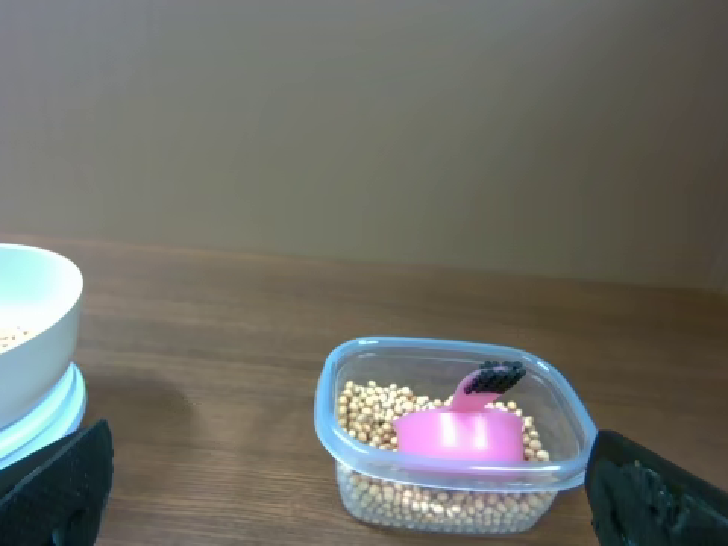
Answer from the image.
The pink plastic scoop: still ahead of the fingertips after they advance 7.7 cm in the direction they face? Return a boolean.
True

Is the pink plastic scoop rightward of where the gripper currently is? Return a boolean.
True

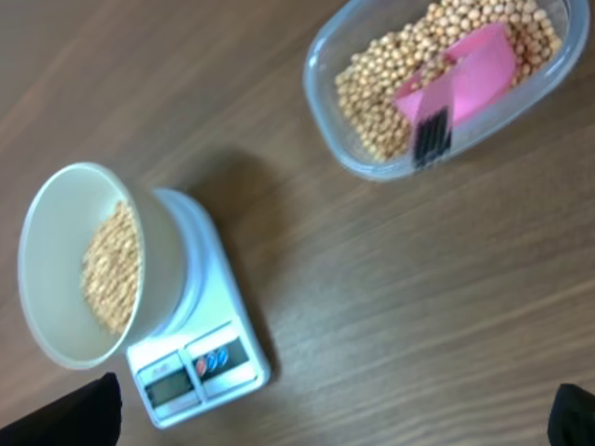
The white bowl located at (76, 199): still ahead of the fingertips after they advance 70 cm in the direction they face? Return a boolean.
False

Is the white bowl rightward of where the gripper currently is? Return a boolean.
False

